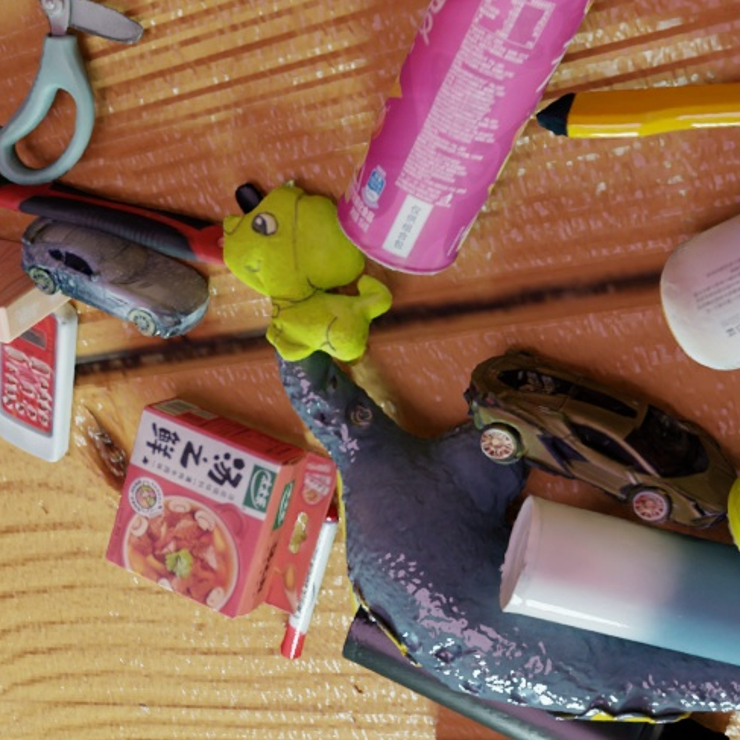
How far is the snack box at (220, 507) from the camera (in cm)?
90.7
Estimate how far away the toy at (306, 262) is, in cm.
78.2
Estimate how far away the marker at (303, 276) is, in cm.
81.2
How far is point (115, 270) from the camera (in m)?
0.829
